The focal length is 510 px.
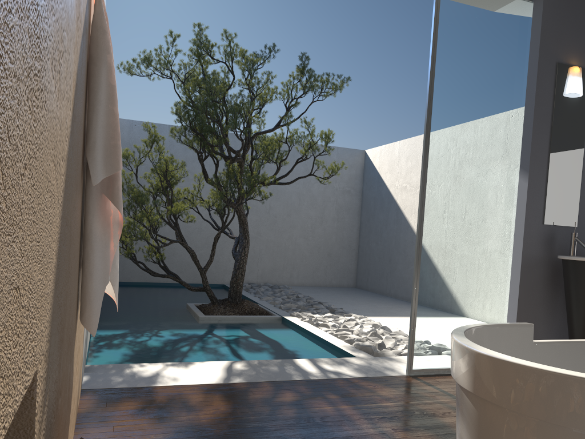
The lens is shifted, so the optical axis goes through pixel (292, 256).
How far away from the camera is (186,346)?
4.50 metres

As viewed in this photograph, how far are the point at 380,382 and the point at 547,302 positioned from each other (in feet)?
5.31

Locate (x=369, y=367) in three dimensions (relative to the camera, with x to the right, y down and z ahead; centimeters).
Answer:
(61, 88, 399)

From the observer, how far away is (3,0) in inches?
20.3

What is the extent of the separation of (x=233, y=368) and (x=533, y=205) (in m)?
2.65

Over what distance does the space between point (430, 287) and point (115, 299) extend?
230 centimetres

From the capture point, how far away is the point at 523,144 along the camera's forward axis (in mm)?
4012

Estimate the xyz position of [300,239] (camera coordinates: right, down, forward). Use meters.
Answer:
(0.15, -0.32, 9.73)

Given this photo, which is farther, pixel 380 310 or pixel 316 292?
pixel 316 292

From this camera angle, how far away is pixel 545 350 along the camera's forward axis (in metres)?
2.05

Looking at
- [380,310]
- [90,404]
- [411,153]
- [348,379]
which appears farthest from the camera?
[411,153]

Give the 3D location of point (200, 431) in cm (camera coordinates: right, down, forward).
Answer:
(-46, 87, 252)

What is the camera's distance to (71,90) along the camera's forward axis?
1.36m

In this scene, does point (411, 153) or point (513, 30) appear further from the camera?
point (411, 153)

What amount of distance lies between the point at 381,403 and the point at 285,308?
3598mm

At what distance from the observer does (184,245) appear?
5.80 m

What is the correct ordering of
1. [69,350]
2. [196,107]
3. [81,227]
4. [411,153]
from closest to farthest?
[69,350] < [81,227] < [196,107] < [411,153]

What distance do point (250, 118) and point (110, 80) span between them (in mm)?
2989

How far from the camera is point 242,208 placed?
6.35 m

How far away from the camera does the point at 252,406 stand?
293 centimetres

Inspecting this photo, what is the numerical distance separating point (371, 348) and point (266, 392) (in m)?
1.59

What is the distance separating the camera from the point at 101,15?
6.94ft

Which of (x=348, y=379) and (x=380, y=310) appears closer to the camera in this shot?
(x=348, y=379)
